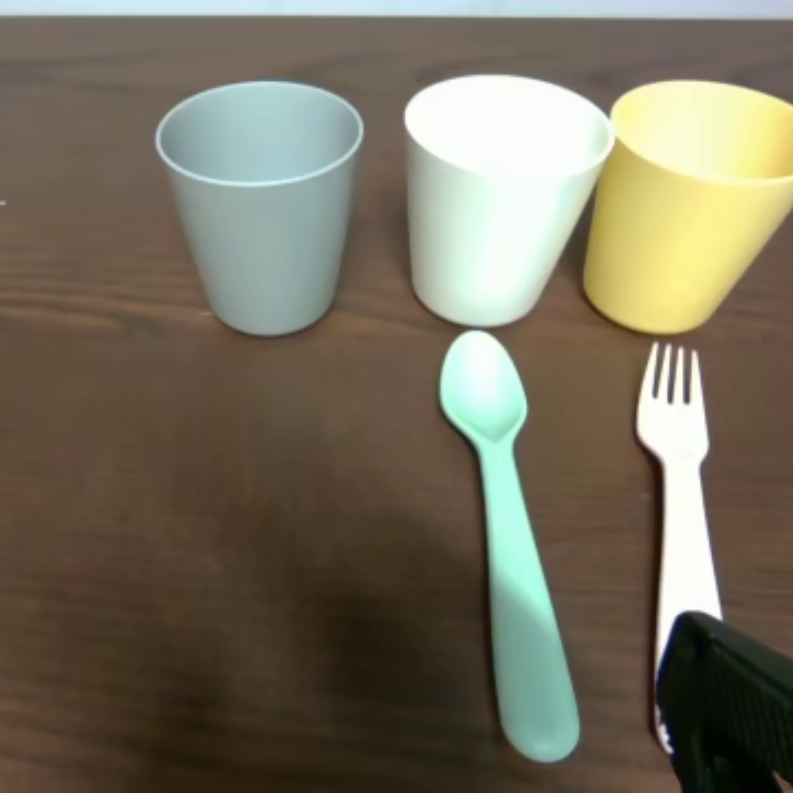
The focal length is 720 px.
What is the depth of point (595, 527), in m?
0.249
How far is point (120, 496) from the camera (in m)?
0.260
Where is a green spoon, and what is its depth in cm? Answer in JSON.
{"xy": [483, 388], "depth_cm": 28.1}
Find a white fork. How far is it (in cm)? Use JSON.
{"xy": [672, 437], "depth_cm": 26.9}
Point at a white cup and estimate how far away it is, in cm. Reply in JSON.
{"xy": [507, 133], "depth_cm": 30.4}
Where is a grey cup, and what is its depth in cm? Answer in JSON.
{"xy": [256, 139], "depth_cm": 30.1}
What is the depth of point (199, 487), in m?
0.262
